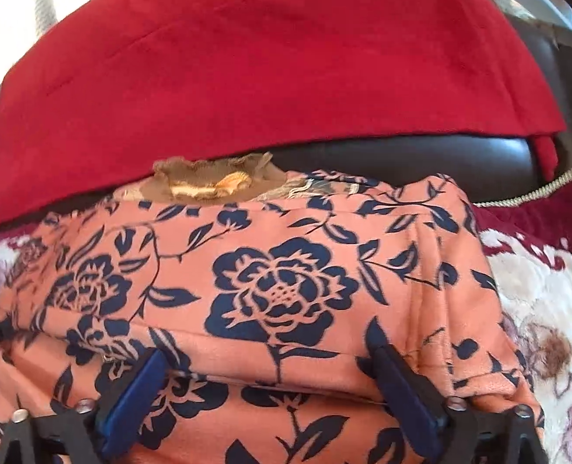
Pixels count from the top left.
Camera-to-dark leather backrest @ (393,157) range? 27 cm.
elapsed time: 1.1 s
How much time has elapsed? The elapsed time is 1.1 s.
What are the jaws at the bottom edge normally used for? Gripping and picking up objects
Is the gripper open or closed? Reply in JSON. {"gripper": "open"}
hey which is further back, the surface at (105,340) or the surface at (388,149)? The surface at (388,149).
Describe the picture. An open gripper faces an orange fabric with dark floral patterns, with a red cloth draped over a dark, shiny surface behind it.
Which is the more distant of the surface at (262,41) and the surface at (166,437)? The surface at (262,41).
